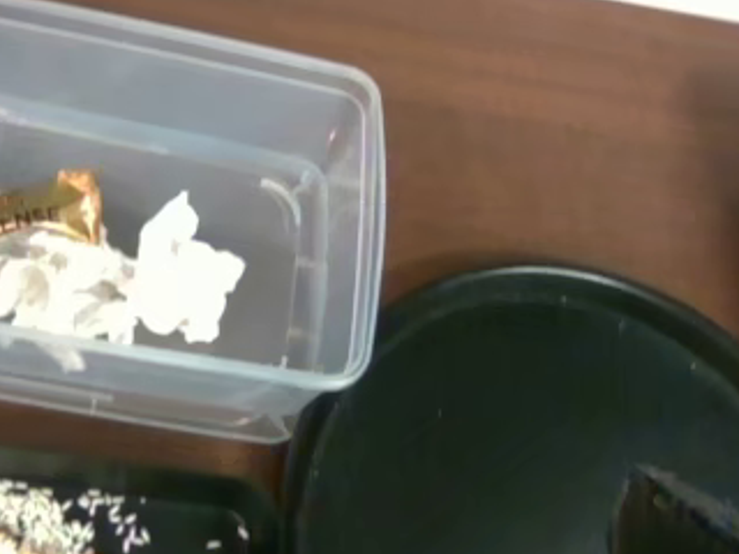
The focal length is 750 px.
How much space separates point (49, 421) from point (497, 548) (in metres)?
0.26

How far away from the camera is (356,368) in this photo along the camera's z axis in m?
0.34

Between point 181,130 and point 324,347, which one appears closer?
point 324,347

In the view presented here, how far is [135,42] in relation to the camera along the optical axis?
0.40 metres

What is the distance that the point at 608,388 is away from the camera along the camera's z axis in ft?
1.64

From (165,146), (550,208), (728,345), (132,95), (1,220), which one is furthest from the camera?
(550,208)

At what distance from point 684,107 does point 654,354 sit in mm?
236

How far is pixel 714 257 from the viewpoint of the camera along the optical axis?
582 millimetres

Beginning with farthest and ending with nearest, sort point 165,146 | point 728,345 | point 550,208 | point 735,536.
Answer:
point 550,208 > point 728,345 > point 165,146 > point 735,536

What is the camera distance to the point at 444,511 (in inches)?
17.04

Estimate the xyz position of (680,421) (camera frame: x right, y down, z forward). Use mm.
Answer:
(191, 89, 505)

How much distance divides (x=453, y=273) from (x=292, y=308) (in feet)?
0.38

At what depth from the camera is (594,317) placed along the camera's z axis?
518mm

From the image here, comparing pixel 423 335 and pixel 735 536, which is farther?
pixel 423 335

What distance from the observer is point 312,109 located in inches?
17.40

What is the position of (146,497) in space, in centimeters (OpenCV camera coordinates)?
(-11.6, 11.6, 38.4)

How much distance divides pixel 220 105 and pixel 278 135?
43 millimetres

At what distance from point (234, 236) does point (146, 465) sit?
5.96 inches

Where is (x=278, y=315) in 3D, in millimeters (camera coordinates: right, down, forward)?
(-56, 23, 453)

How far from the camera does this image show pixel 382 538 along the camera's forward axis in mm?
415

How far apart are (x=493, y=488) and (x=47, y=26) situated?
1.191ft

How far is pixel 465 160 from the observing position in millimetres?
553
